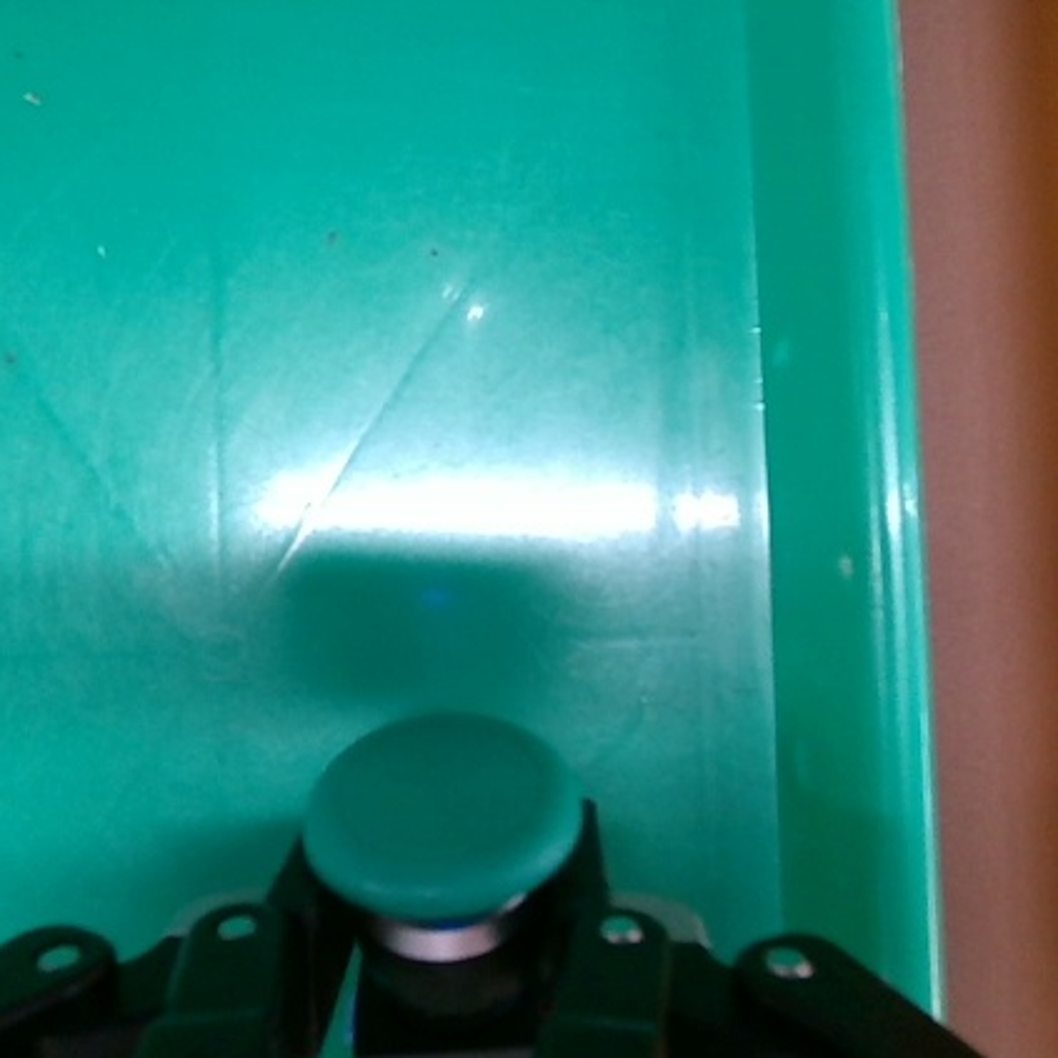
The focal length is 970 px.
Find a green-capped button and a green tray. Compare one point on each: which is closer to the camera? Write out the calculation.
Green-capped button: pixel (443, 816), depth ≈ 13.1 cm
Green tray: pixel (263, 316), depth ≈ 18.8 cm
Depths: 13.1 < 18.8
Answer: green-capped button
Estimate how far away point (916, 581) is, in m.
0.169
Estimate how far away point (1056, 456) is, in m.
0.192
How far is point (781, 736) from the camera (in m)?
0.187
